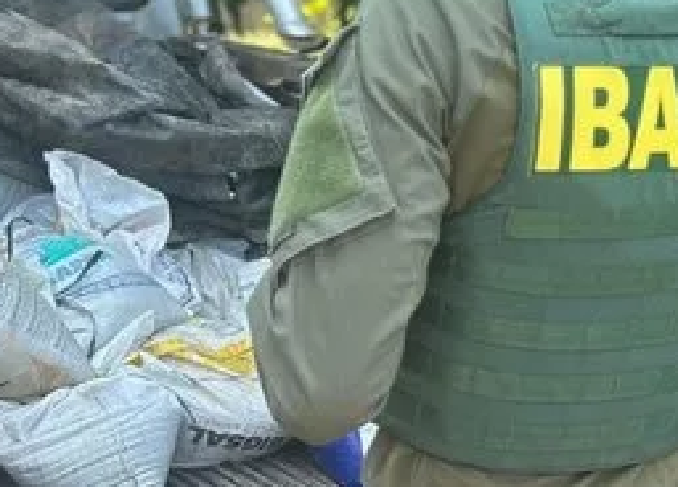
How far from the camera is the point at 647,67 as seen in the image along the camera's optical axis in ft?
5.75

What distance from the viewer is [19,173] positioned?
12.1 ft

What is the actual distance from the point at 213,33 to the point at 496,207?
3.02 metres

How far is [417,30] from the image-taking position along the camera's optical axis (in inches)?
66.5

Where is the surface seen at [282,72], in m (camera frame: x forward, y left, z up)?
(4.23, 0.14, 0.42)

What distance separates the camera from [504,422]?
5.94 feet

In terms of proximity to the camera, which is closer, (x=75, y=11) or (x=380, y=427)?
(x=380, y=427)

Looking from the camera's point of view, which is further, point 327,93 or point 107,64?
point 107,64

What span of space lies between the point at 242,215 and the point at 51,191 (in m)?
0.41

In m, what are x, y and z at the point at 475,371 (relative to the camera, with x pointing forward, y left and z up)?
(1.80, -0.14, -0.13)

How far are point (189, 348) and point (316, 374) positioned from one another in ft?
5.06

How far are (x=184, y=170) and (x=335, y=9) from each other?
3.30m

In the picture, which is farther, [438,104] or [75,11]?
[75,11]

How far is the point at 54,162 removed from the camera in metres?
3.56

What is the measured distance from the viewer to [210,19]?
471 centimetres

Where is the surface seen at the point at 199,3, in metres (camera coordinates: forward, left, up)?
(4.73, 0.38, 0.65)

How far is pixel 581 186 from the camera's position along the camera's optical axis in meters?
1.74

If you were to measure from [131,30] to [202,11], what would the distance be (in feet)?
1.29

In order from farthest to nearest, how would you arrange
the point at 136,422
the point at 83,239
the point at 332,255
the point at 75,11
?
the point at 75,11
the point at 83,239
the point at 136,422
the point at 332,255

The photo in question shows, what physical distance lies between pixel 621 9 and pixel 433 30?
0.20 metres

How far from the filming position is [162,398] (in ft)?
9.36

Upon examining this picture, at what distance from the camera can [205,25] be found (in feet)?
15.4

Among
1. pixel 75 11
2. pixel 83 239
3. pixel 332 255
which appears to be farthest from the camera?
pixel 75 11
